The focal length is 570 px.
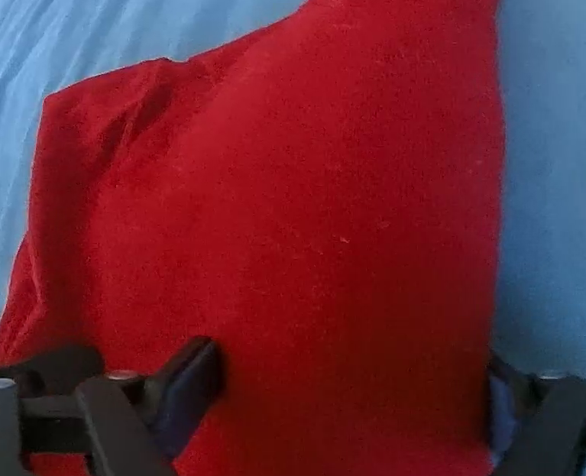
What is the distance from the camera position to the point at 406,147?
13.2 cm

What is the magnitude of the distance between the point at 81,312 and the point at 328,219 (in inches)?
3.94

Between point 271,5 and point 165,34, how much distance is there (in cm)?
7.4

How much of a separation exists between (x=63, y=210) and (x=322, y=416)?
130 mm

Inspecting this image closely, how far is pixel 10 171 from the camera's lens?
0.335 m

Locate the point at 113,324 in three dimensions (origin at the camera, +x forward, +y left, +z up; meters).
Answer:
(0.172, 0.057, -0.027)

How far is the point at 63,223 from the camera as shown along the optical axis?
0.198 metres

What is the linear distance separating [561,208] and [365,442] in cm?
7.4

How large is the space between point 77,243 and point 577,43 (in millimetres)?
178

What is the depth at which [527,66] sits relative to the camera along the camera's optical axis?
0.150m

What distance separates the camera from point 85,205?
0.199 meters

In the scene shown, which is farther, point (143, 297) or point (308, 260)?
point (143, 297)

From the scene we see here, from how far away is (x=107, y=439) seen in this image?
0.244ft

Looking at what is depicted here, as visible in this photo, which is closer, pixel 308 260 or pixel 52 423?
pixel 52 423

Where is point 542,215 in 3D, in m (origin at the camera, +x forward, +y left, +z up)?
(0.132, -0.062, 0.006)

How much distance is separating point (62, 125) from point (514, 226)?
168mm

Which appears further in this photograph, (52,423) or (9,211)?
(9,211)

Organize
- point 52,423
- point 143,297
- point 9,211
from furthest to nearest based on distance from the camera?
point 9,211, point 143,297, point 52,423

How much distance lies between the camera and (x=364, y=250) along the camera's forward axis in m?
0.126

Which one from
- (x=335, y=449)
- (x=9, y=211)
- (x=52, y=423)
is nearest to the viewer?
(x=52, y=423)

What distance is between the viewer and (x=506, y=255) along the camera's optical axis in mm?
132

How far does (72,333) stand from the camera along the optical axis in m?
0.183

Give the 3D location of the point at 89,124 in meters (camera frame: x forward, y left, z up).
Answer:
(0.207, 0.079, 0.043)
